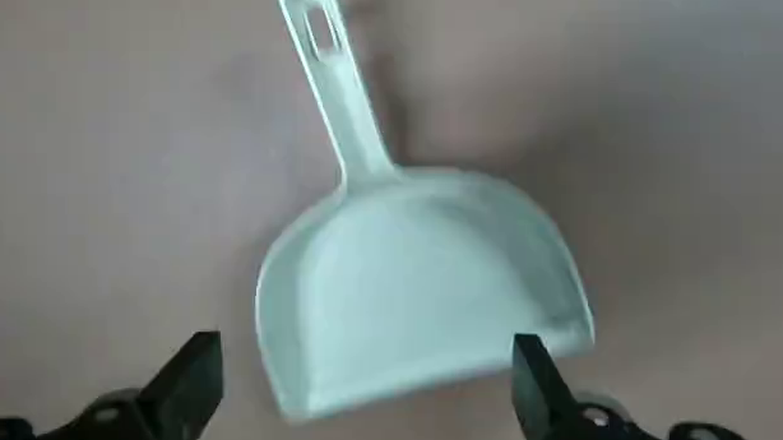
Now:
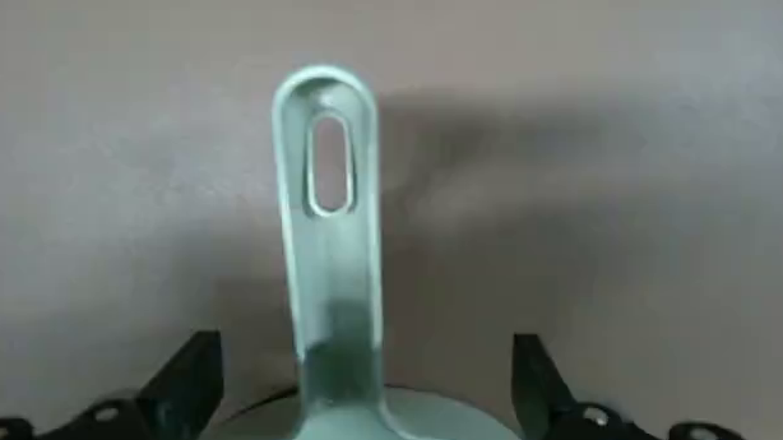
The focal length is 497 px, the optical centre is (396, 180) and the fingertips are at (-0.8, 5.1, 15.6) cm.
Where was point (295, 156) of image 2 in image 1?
[302, 34]
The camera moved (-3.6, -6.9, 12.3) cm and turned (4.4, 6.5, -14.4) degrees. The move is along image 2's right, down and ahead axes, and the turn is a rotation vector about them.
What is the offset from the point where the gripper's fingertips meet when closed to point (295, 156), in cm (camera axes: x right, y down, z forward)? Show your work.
In image 1: (302, 34)
Lens distortion: small
Corrected for the turn = (302, 34) rotated by (-4.4, -6.5, 14.4) degrees = (280, 46)
Parallax in y = 46 - 156 = -110 px
Pixels from centre = 46 - 180 = -134 px
Depth = (focal length * move down - pixels from centre * move ahead) / parallax = (497 * (-6.9) - (-134) * 12.3) / (-110) = (-3429.3 - (-1648.2)) / (-110) = -1781.1 / (-110) = 16.2 cm
Right of the camera = (x - centre x) * depth / focal length = (295 - 396) * 16.2 / 497 = -3.3 cm
Down from the camera = (y - centre y) * depth / focal length = (156 - 180) * 16.2 / 497 = -0.8 cm
From the fingertips = (right, down, depth) - fingertips = (-3.3, -0.8, 16.2) - (-0.8, 5.1, 15.6) = (-2.5, -5.9, 0.6) cm
Between the fingers? no
